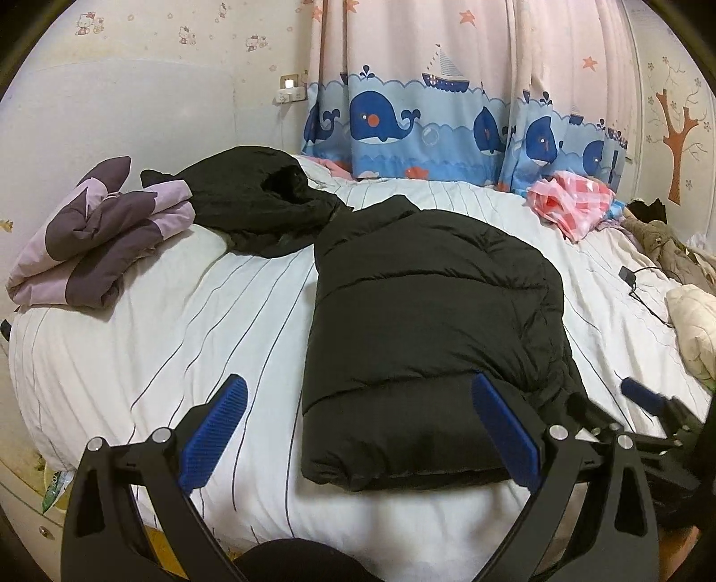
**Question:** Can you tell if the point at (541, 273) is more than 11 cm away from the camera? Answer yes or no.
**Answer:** yes

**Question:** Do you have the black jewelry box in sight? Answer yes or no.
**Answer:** no

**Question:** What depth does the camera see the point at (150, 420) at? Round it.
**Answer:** 21 cm

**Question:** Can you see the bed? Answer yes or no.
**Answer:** yes

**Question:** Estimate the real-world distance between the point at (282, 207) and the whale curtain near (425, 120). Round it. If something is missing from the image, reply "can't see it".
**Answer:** 76 cm

